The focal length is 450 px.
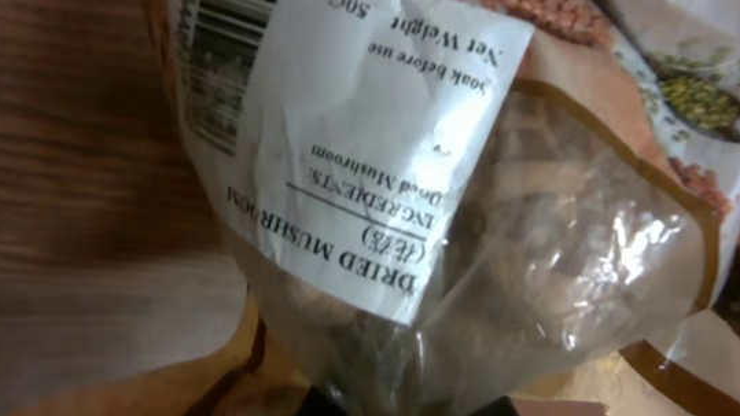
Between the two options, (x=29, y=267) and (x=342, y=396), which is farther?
(x=29, y=267)

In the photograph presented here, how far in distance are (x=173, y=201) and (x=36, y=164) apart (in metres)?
0.047

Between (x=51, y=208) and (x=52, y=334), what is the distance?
0.171ft

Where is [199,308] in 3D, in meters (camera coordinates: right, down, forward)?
(-0.075, 0.045, 0.201)

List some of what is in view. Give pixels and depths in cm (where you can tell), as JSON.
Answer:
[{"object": "barcode", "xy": [232, 43], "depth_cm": 5.1}, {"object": "bag", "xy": [501, 242]}]

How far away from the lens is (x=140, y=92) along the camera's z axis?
173 millimetres

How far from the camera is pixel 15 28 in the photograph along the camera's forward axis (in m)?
0.155

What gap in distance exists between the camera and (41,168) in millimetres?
167

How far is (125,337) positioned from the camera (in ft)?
0.631

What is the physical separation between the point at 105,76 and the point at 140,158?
3.2 centimetres

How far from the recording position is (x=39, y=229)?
171 mm

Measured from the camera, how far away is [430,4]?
0.048 metres

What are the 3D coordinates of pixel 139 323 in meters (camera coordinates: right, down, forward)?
(-0.098, 0.049, 0.193)

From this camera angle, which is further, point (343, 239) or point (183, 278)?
point (183, 278)

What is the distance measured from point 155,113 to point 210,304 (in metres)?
0.085

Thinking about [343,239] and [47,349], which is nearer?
[343,239]

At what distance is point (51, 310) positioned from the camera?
0.589 feet

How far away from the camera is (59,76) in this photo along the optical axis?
0.534 feet
